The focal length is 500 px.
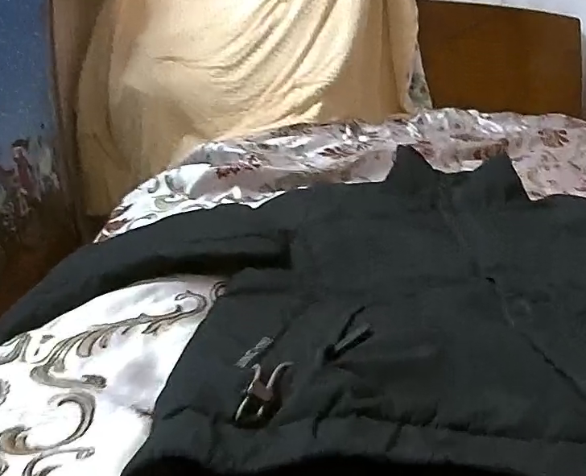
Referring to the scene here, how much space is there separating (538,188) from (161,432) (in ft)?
2.933

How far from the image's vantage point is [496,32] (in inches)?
72.35

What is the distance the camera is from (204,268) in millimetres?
486

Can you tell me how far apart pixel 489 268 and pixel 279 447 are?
1.301 ft

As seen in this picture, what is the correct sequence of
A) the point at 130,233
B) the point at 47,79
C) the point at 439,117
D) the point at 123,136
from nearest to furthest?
the point at 130,233 < the point at 47,79 < the point at 123,136 < the point at 439,117

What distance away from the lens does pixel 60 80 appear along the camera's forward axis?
1495 millimetres

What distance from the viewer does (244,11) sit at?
1.614 m

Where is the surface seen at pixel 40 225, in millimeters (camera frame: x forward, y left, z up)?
(1201, 669, 66)

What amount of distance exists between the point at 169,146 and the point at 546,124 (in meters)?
1.345

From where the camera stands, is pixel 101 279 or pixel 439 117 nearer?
pixel 101 279

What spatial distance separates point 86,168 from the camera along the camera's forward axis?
158.5 cm

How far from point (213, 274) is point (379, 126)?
1281 millimetres

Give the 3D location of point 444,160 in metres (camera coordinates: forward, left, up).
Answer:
(1.079, -0.333, 0.184)

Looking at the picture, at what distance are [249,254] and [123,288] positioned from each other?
5.09 inches

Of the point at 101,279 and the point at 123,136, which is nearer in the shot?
the point at 101,279

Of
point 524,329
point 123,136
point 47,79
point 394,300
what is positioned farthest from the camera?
point 123,136

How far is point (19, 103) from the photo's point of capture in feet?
3.680

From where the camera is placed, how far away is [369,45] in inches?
68.97

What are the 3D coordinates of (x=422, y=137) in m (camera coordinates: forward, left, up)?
(1.496, -0.388, 0.325)

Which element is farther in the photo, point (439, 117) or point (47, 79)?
point (439, 117)

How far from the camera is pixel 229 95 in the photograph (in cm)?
151.6

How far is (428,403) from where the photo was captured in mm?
206

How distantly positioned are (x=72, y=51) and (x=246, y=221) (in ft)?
4.368
